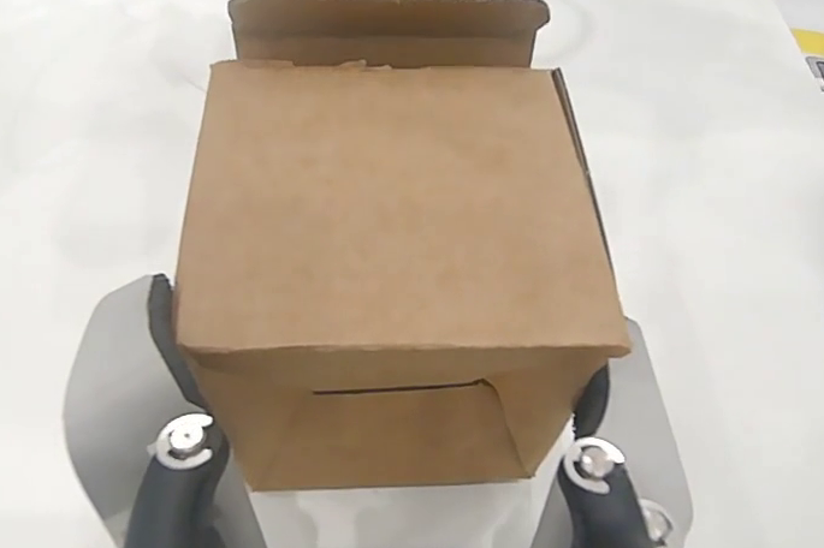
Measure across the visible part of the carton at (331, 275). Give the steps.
Real size: about 7.9 cm
Edge pixels: (176, 275), (614, 275)
Size in pixels = 614 - 176 = 438 px
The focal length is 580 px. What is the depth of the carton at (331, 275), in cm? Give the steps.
Depth = focal length * real size / size in pixels = 580 * 7.9 / 438 = 10.5 cm
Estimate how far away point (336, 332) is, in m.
0.096
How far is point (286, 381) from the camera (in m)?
0.104
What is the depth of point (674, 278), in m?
0.216
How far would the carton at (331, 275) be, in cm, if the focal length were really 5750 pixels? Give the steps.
Depth = focal length * real size / size in pixels = 5750 * 7.9 / 438 = 103.7 cm
